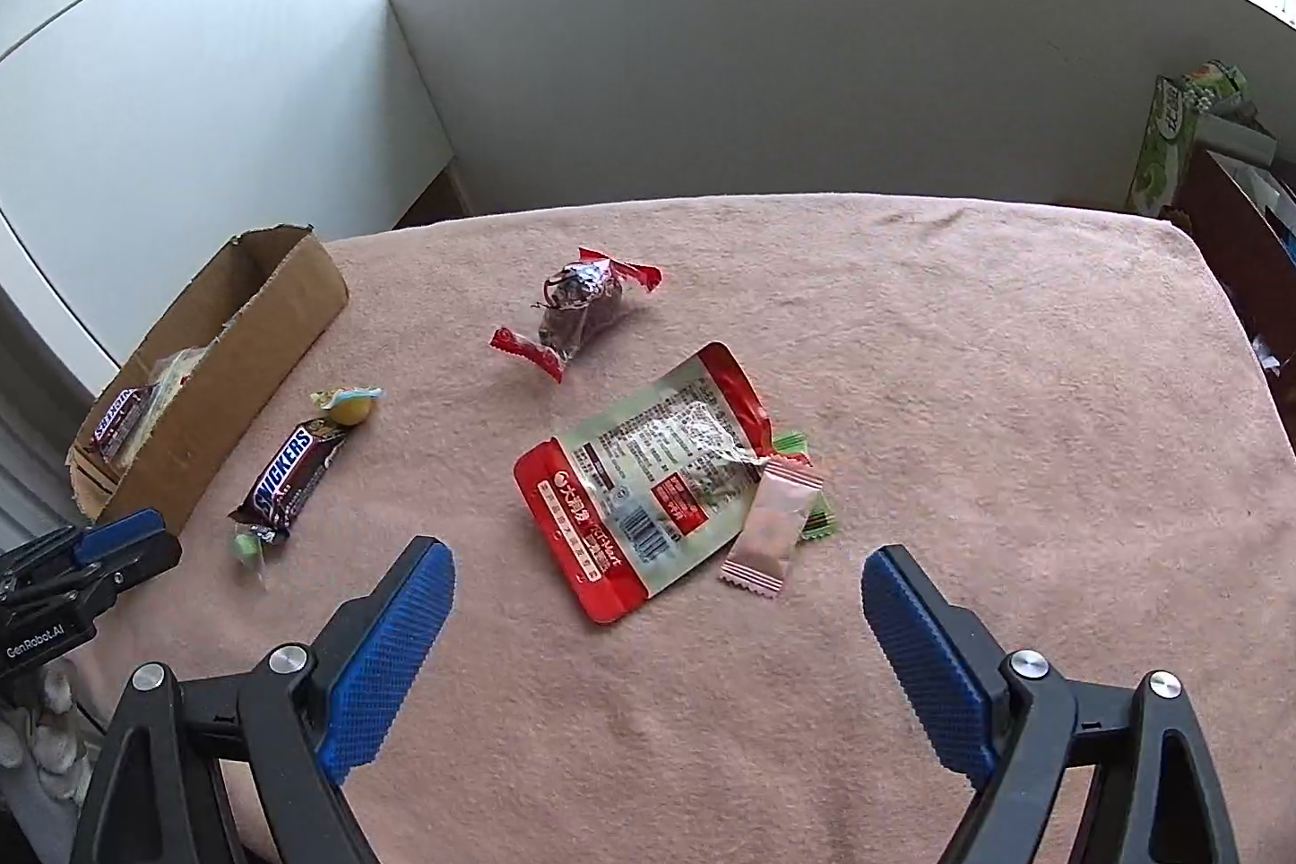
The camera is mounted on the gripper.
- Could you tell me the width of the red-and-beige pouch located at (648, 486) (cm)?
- about 9.7 centimeters
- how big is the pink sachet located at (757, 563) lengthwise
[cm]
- about 5.0 centimeters
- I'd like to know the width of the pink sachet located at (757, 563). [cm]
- about 2.0 centimeters
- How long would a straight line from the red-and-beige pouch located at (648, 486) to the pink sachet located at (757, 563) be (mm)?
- about 49 millimeters
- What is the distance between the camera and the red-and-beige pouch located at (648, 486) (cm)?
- about 20.0 centimeters
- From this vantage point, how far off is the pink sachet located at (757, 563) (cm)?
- about 18.3 centimeters
